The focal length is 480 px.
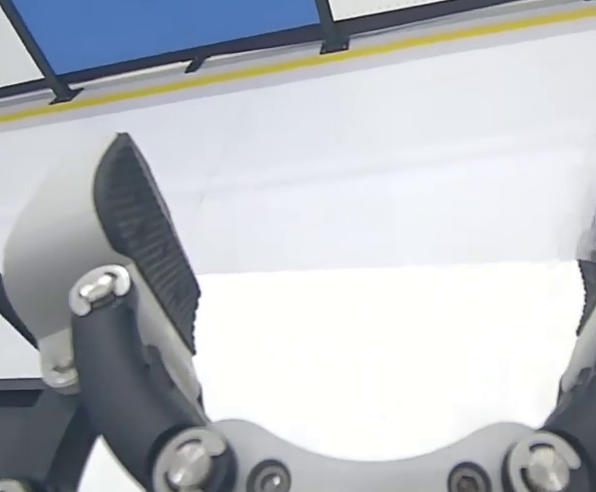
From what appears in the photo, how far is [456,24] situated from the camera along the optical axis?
1.96 metres

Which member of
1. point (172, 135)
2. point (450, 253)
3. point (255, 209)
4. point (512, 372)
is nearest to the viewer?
point (512, 372)

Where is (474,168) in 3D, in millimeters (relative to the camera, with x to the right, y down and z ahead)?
(497, -211, 1295)

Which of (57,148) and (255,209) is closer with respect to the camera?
(255,209)

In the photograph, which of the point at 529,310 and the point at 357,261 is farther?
the point at 357,261

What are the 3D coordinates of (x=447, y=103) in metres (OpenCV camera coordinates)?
(0.511, -0.482, 1.551)

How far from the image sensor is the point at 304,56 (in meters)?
2.15

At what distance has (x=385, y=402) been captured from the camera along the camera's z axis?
287 millimetres

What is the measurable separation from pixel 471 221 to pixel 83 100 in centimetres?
211.1

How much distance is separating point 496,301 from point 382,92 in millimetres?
1563

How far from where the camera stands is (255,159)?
1652 millimetres

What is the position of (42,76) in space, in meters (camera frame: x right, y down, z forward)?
(-1.329, -0.870, 2.508)

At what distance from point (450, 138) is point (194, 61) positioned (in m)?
1.52

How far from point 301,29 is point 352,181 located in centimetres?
107.1

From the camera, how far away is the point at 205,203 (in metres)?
1.55

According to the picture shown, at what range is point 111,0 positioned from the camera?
7.089 feet

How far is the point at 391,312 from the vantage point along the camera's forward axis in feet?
1.06

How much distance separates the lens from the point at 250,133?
1.78 meters

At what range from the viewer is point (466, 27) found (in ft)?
6.31

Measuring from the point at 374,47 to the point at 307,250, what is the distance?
1.20m

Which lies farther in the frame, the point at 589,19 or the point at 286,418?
the point at 589,19

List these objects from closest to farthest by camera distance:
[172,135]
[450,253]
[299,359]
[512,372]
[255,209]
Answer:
[512,372]
[299,359]
[450,253]
[255,209]
[172,135]

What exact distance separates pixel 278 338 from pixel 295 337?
1.2 centimetres
